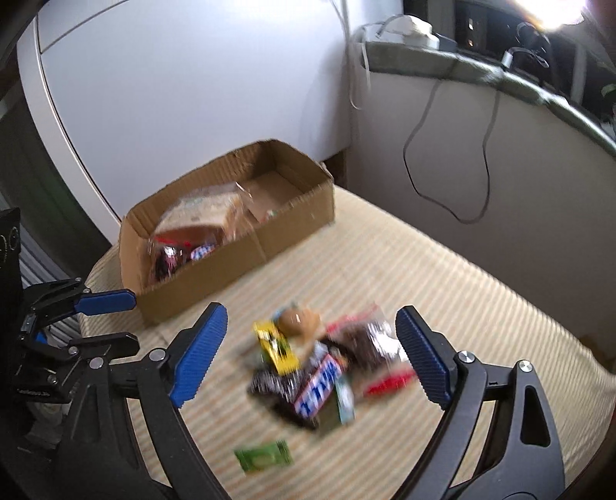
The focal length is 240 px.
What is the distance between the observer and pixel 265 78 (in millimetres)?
373

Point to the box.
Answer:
(230, 230)

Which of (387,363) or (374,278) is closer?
(387,363)

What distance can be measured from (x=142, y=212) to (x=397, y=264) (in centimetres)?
34.3

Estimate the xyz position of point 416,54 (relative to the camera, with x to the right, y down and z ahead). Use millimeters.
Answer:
(218, -387, 332)

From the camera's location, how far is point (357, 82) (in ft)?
1.568

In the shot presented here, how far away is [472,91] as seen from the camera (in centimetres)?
29.8

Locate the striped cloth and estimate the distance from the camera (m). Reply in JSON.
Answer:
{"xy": [442, 277], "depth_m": 0.221}

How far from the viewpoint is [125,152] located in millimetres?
273

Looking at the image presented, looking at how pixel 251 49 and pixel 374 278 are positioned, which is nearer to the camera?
pixel 374 278

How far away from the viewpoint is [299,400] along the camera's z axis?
0.151 meters

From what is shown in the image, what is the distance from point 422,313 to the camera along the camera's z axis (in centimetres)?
20.1

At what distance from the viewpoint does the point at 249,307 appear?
0.745ft

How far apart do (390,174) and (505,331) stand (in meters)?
0.493

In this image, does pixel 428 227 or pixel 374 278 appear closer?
pixel 374 278

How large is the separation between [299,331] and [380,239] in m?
0.138

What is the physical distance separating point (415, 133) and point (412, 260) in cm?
35.8

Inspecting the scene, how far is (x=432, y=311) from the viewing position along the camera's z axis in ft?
0.656

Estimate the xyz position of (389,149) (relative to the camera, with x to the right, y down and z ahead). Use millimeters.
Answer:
(197, -233, 533)
